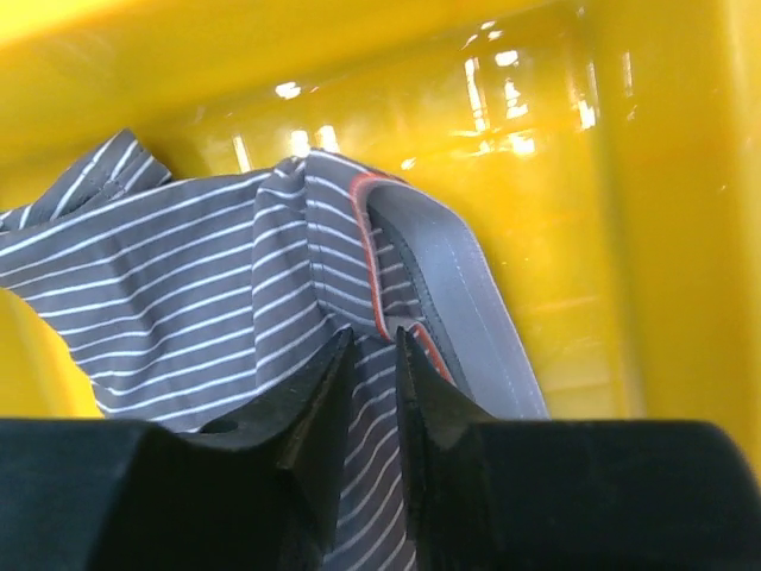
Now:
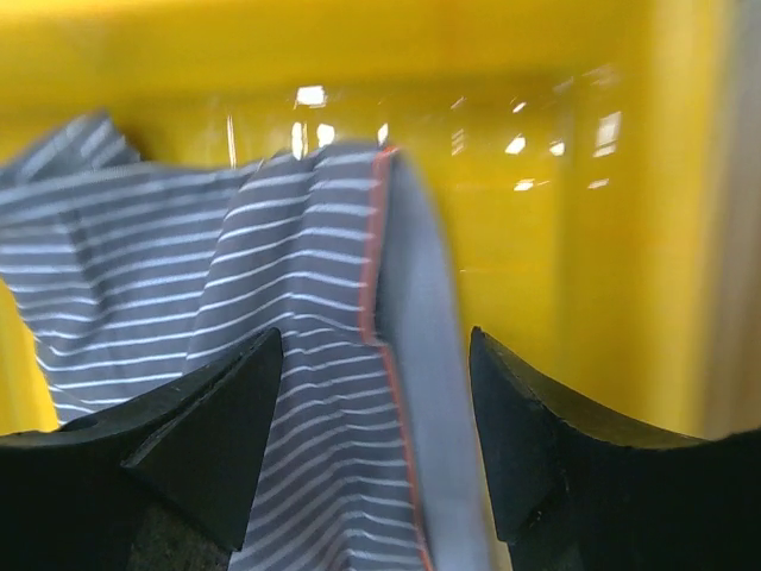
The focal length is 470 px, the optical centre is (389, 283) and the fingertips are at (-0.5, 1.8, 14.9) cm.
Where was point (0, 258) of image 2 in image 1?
[46, 301]
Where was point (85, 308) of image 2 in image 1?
[137, 342]
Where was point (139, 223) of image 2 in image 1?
[181, 243]
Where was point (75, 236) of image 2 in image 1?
[117, 265]
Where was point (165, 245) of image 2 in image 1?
[209, 261]
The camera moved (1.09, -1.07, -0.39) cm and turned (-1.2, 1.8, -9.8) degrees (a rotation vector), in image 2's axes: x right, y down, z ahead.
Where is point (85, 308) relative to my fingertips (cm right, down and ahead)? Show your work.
Match in image 1: (137, 342)
Lens distortion: small
Without the rotation = (137, 342) rotated by (1.2, -1.8, 9.8) degrees = (112, 287)
Disparity in x = 112 - 85 = 27 px
Pixels from centre = 112 - 389 = -277 px
Depth = (focal length × move right - pixels from centre × move ahead) / disparity = (470 × 1.09 - (-277) × (-0.39)) / 27 = (512.3 - 108.03) / 27 = 404.27 / 27 = 15.0 cm
Right of the camera ≈ -9.9 cm
Down from the camera ≈ 0.8 cm
Offset = (right, down, depth) - fingertips = (-9.9, 0.8, 15.0) - (-0.5, 1.8, 14.9) = (-9.4, -1.0, 0.1) cm
Between the fingers? no
